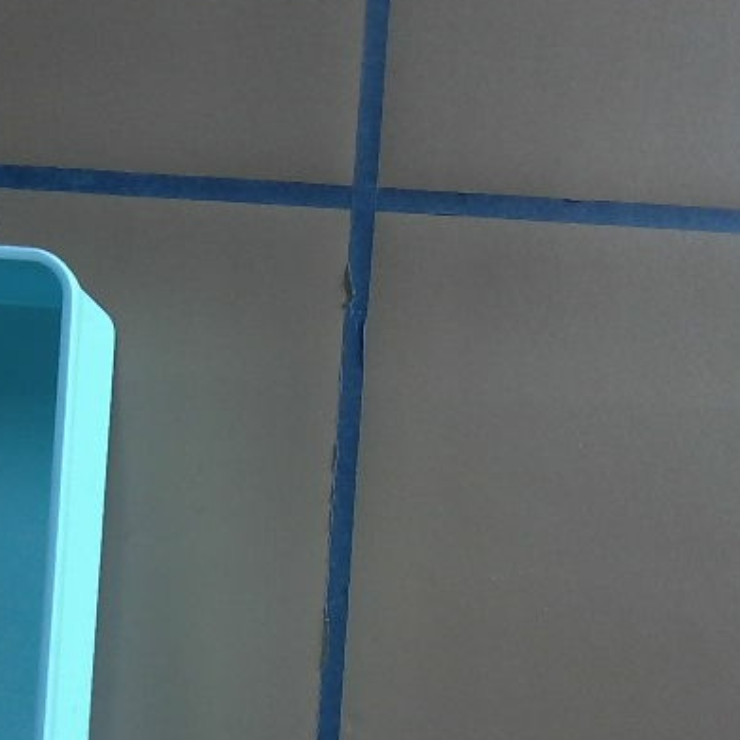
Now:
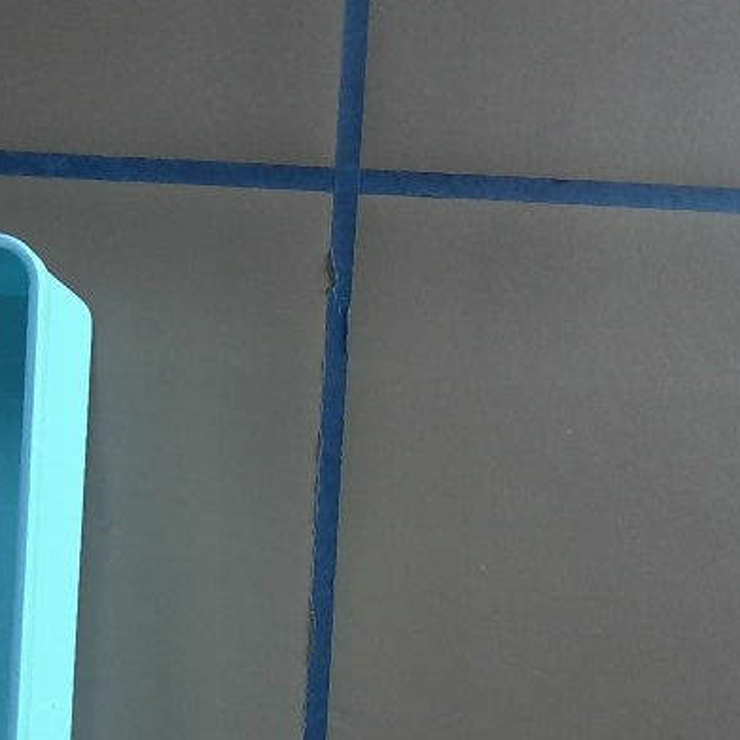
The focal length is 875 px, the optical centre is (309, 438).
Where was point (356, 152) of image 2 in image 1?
[374, 171]
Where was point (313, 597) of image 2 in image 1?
[327, 604]
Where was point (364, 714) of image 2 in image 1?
[376, 720]
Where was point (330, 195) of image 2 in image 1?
[347, 213]
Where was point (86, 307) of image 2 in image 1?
[110, 320]
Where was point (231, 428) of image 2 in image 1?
[249, 438]
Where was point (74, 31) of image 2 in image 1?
[101, 51]
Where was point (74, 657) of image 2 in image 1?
[92, 662]
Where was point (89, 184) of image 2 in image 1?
[114, 199]
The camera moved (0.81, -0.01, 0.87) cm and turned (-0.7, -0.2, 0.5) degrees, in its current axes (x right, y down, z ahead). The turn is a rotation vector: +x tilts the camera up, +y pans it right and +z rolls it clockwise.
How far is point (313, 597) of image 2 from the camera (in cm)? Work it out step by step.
Same point in image 1: (327, 604)
Lens distortion: small
Without the rotation = (327, 604) rotated by (0.7, 0.2, -0.5) degrees = (331, 593)
Parallax in x = 331 - 313 = 18 px
Pixels from centre = 331 - 309 = 22 px
Depth = (focal length * move right - pixels from centre * move ahead) / parallax = (875 * 0.81 - 22 * 0.87) / 18 = (708.75 - 19.14) / 18 = 689.61 / 18 = 38.3 cm
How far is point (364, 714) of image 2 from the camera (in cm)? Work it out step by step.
Same point in image 1: (376, 720)
Lens distortion: small
Without the rotation = (376, 720) rotated by (0.7, 0.2, -0.5) degrees = (381, 708)
Parallax in x = 381 - 364 = 17 px
Pixels from centre = 381 - 309 = 72 px
Depth = (focal length * move right - pixels from centre * move ahead) / parallax = (875 * 0.81 - 72 * 0.87) / 17 = (708.75 - 62.64) / 17 = 646.11 / 17 = 38.0 cm
